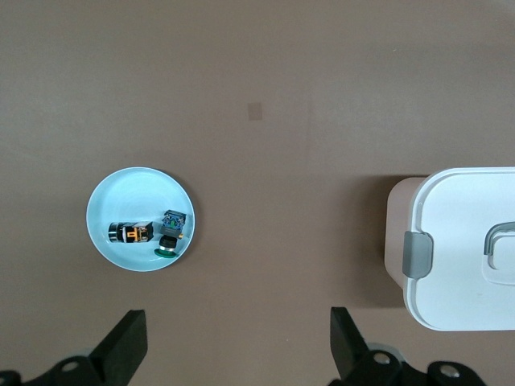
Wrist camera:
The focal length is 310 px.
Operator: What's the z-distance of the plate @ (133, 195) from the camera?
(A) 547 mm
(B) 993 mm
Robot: A
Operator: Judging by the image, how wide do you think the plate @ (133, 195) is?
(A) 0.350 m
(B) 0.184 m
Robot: B
